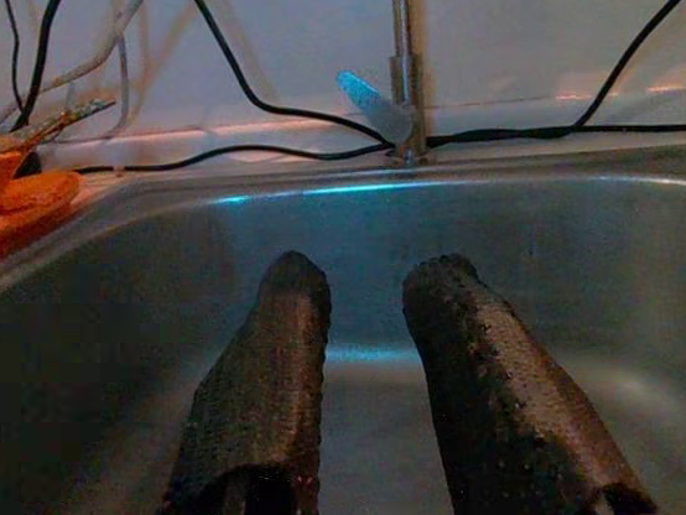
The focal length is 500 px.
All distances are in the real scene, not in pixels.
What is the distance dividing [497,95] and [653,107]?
129mm

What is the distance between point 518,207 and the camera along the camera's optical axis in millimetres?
373

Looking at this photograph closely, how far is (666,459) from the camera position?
342 mm

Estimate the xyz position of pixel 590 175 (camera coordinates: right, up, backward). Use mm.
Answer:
(179, 60, -356)

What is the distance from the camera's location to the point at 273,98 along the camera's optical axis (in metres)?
0.456

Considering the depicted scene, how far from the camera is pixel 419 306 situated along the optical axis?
0.096 metres

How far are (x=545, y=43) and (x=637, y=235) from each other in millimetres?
181

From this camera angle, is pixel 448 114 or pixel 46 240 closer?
pixel 46 240

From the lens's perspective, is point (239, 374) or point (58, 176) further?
point (58, 176)

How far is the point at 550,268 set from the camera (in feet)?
1.251

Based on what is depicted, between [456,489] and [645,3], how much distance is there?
45.0cm

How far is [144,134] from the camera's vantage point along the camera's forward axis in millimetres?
496

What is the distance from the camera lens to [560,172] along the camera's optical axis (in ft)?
1.190

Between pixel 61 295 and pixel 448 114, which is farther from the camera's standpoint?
pixel 448 114

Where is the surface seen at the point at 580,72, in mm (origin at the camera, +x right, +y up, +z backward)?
(203, 159, -416)

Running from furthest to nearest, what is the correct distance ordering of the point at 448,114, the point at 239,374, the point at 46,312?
the point at 448,114, the point at 46,312, the point at 239,374

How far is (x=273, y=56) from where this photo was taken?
0.438 meters

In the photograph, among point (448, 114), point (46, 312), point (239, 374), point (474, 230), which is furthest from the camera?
point (448, 114)

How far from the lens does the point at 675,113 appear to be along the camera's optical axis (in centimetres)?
41.2

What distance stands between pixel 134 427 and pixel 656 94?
0.501m

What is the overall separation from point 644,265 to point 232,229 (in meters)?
0.312

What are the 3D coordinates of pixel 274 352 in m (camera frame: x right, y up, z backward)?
(-0.010, -0.013, -0.069)

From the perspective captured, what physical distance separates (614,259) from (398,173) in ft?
0.563
